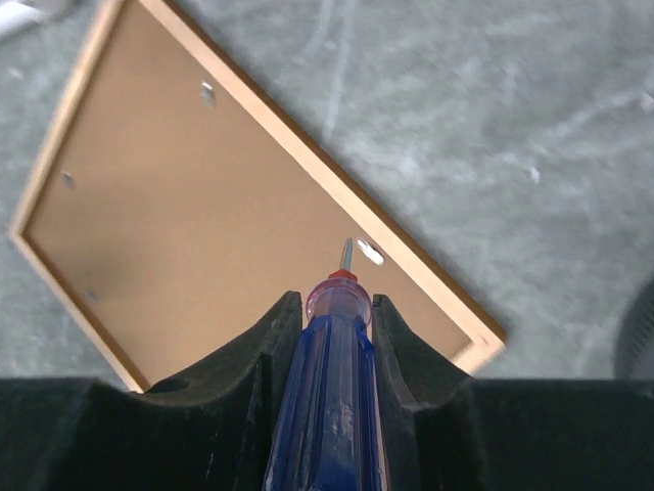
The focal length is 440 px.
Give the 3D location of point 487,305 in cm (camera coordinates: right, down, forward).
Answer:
(11.7, 4.3, 31.4)

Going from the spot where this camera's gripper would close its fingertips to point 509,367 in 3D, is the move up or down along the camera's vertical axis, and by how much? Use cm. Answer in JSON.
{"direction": "down", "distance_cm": 7.1}

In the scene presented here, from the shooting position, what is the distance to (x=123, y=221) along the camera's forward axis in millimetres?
452

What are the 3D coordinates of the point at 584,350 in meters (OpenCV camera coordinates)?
(0.175, 0.071, 0.290)

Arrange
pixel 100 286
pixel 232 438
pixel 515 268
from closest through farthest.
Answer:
pixel 232 438 → pixel 515 268 → pixel 100 286

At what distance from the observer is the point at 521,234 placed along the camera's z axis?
11.58 inches

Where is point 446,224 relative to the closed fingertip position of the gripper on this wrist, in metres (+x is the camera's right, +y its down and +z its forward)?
(0.083, -0.033, 0.167)

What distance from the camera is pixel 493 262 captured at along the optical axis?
306 millimetres

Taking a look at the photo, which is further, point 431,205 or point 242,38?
point 242,38

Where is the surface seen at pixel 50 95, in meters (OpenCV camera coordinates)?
(-0.292, -0.158, 0.483)

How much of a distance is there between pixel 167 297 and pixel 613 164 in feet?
1.291

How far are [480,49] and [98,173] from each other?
1.229 feet

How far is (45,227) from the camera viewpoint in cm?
51.1

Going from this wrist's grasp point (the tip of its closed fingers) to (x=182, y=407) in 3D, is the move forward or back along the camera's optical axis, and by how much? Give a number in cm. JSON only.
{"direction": "back", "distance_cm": 10.4}

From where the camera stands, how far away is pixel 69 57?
0.458 metres

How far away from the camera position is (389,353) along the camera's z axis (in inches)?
3.54

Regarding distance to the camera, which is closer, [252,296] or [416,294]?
[416,294]

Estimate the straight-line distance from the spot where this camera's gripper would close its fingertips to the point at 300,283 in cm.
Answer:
22.2

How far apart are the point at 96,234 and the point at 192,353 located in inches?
6.37

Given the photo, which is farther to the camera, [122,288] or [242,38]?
[122,288]

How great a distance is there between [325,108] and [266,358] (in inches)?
11.21

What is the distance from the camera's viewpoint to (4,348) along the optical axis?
62.3 centimetres

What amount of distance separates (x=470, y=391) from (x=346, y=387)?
0.074 meters

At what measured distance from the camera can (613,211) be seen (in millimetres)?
266

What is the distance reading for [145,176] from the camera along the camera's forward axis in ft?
1.396

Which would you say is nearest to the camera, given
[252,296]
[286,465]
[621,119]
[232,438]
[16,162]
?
[232,438]

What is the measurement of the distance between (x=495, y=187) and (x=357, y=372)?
0.226 meters
